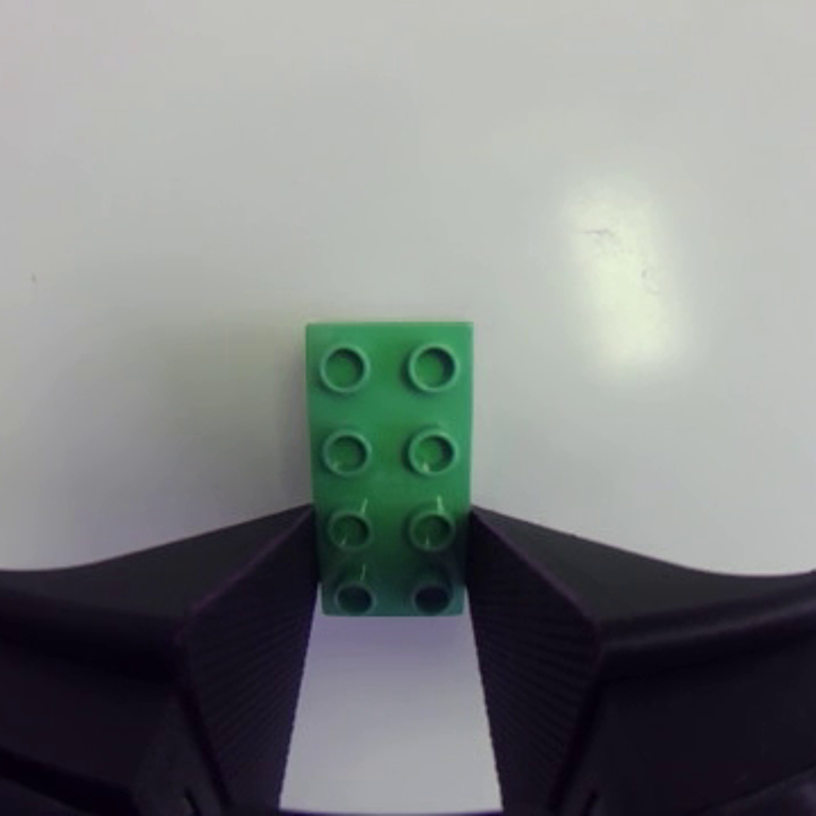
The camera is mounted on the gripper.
Q: Depth reading at the green brick located at (391, 370)?
A: 104 mm
Q: How far should the jaws open to grab the green brick located at (391, 370)?
A: 33 mm
